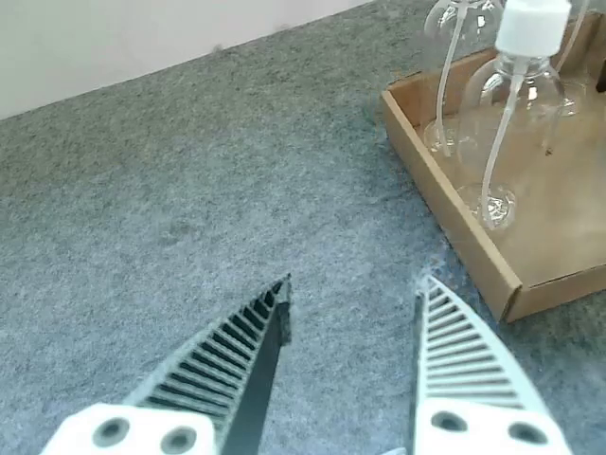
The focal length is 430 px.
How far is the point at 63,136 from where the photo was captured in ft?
1.255

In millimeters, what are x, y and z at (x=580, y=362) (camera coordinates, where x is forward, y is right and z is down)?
(200, 130, 64)

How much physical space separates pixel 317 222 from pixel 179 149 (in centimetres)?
14.0

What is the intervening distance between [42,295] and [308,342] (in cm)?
18.9

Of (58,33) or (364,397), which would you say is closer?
(364,397)

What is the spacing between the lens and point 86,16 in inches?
14.37

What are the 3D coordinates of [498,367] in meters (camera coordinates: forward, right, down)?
(0.089, 0.041, 0.029)

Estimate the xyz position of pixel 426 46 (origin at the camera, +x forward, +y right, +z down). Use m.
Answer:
(0.237, 0.069, -0.099)

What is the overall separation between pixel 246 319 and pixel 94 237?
0.238m

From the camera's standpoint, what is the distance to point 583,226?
0.236 meters

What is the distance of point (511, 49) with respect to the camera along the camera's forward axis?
0.165 m

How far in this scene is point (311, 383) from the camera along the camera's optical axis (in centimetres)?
22.2

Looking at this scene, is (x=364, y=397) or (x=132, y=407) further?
(x=364, y=397)

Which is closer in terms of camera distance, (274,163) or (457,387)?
(457,387)

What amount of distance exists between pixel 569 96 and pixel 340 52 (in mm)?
177

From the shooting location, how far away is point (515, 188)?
0.845 feet

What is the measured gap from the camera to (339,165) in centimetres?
29.8

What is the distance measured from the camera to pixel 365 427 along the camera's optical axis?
206 millimetres

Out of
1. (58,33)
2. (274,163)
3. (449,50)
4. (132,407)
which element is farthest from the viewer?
(58,33)

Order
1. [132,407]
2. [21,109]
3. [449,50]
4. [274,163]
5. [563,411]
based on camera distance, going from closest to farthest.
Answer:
[132,407] < [563,411] < [449,50] < [274,163] < [21,109]

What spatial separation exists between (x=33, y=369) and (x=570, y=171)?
1.132 ft

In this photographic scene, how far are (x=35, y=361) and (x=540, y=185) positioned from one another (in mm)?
324

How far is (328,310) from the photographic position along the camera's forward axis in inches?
9.51
